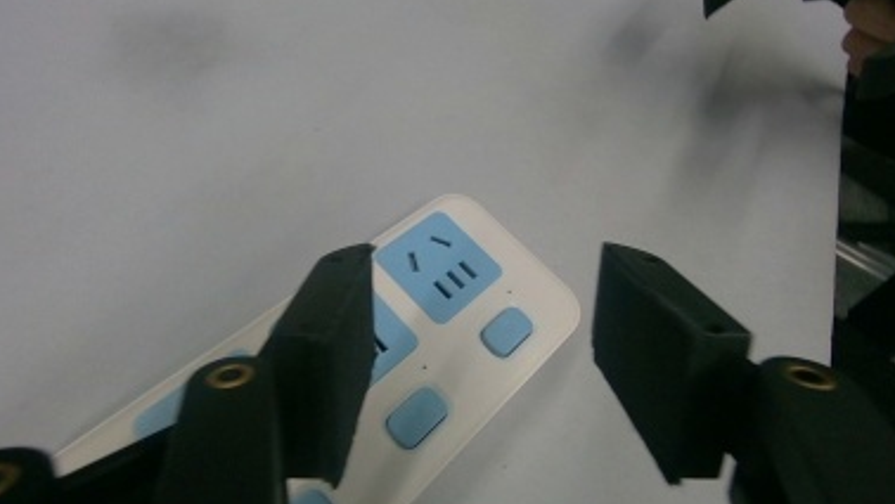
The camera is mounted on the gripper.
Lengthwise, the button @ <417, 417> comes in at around 1.8 centimeters.
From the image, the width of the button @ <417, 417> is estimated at 1.2 centimeters.
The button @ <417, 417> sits 15.3 centimeters from the camera.
